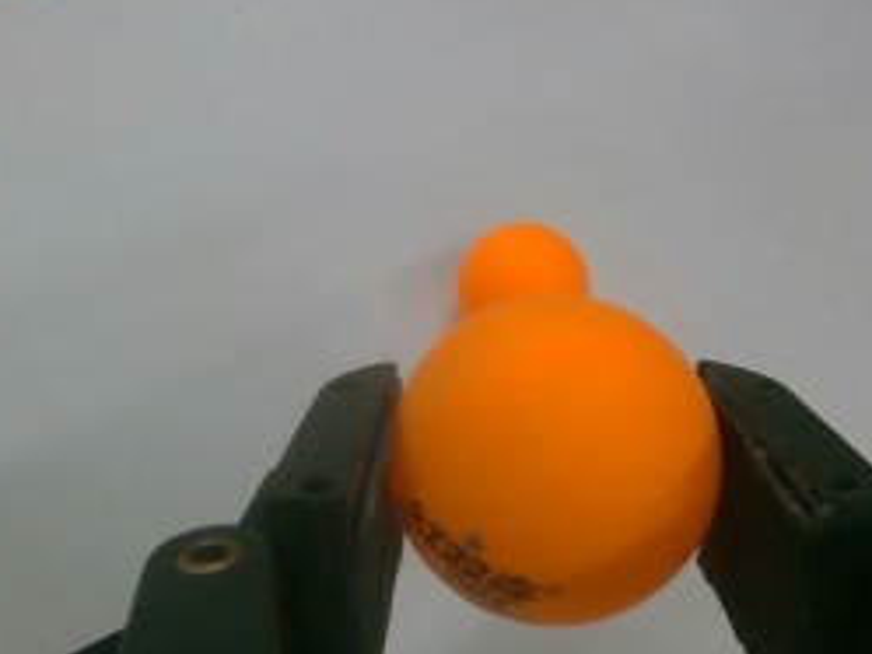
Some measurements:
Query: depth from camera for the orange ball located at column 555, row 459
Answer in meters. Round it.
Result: 0.07 meters
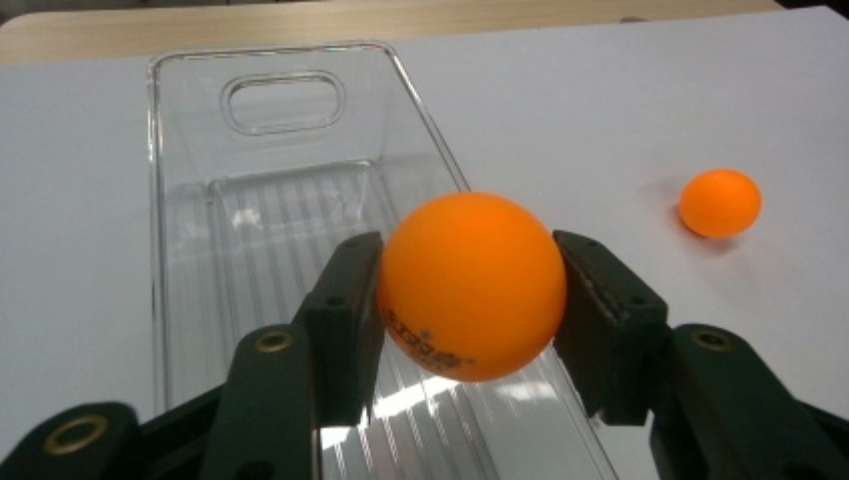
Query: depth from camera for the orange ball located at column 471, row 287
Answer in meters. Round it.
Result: 0.07 meters
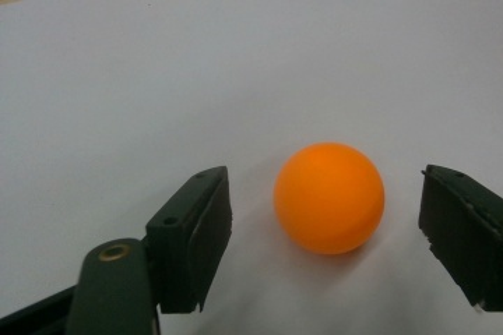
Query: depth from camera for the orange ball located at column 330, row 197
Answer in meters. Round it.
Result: 0.10 meters
